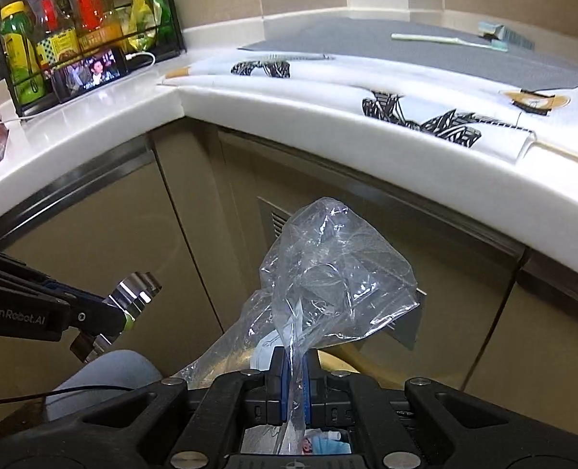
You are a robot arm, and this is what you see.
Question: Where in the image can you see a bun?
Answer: I can't spot any bun.

Question: the white countertop @ (397, 143) or pixel (509, 230) nearer to camera
Reply in plain English.
Answer: Of the white countertop @ (397, 143) and pixel (509, 230), nearest the camera position is pixel (509, 230).

Question: Find a printed cloth. Give the pixel, then the depth in centimetres.
Answer: (421, 99), 20.3 cm

Question: How far from the camera would you say the bottle rack @ (74, 22) is? Reply in plain English.
Answer: Along the camera's viewing axis, the bottle rack @ (74, 22) is 58.9 cm out.

